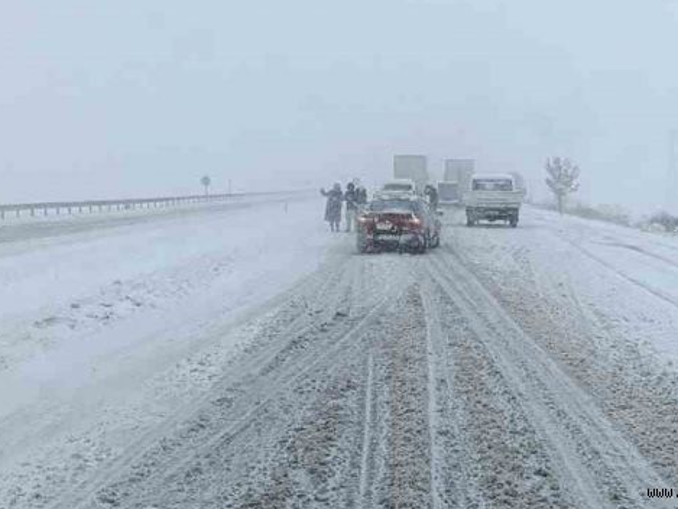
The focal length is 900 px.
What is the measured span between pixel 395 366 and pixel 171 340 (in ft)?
12.0

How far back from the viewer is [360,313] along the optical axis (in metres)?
14.0

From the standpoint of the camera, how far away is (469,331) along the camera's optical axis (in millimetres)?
12083

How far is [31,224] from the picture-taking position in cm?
4137

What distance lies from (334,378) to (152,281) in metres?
9.90

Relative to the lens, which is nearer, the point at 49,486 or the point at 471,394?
the point at 49,486

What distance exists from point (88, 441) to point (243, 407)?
1470 millimetres

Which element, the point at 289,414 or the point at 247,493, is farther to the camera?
the point at 289,414

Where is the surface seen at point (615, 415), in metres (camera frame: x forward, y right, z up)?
(7.63, 2.36, -1.38)

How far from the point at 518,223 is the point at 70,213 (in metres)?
26.7

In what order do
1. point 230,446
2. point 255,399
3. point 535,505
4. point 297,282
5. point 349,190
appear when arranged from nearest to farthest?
point 535,505 < point 230,446 < point 255,399 < point 297,282 < point 349,190

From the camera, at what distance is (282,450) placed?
6.81 metres

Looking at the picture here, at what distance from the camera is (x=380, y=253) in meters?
25.6

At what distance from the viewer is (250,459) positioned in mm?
6619

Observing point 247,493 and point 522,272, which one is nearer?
point 247,493

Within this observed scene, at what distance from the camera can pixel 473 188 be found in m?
41.8

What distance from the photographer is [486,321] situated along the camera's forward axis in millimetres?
12914

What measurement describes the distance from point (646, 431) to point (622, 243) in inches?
907

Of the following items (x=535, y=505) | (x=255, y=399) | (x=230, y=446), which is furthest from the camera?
(x=255, y=399)

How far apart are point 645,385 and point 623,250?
17.9 metres

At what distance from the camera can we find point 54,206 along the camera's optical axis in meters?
53.1

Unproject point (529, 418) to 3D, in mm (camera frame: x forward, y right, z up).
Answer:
(7571, 1613, -1388)

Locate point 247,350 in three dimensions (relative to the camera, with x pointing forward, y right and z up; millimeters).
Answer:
(11115, -1107, -1172)
